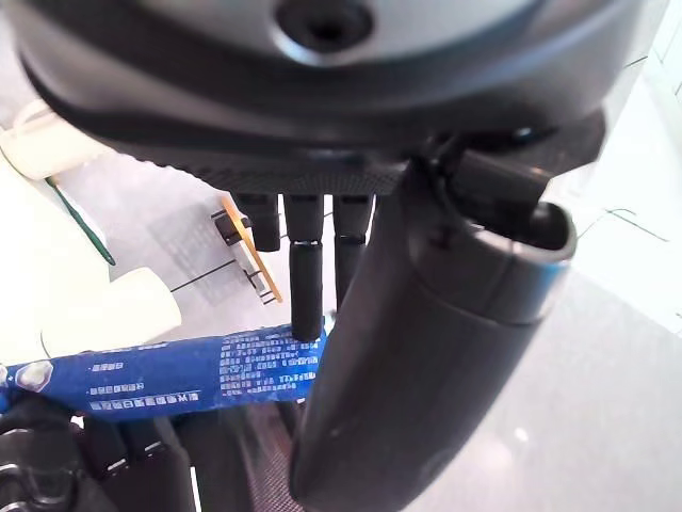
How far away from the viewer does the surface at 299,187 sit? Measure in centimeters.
8.0 centimetres

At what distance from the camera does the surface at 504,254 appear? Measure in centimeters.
5.0 centimetres

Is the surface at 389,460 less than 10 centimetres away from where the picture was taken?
Yep

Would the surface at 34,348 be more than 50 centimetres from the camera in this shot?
Nope

